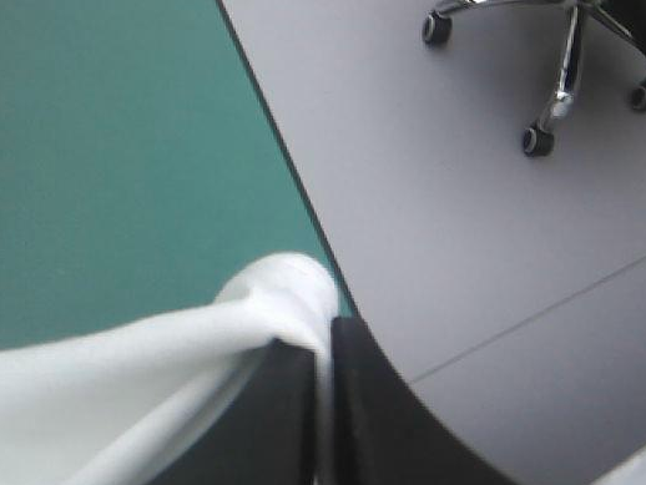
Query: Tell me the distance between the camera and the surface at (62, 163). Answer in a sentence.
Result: The distance between the camera and the surface at (62, 163) comes out to 0.192 m.
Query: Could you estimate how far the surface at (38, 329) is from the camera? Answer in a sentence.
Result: The photo places the surface at (38, 329) at a depth of 0.180 m.
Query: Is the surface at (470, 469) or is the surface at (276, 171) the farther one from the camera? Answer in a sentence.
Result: Of the pair the surface at (470, 469) and the surface at (276, 171), the one farther out is the surface at (276, 171).
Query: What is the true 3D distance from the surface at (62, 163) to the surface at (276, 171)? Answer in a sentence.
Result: Between the surface at (62, 163) and the surface at (276, 171), the distance is 0.068 m.
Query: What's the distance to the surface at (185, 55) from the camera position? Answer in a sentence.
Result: The range from the camera to the surface at (185, 55) is 0.210 m.
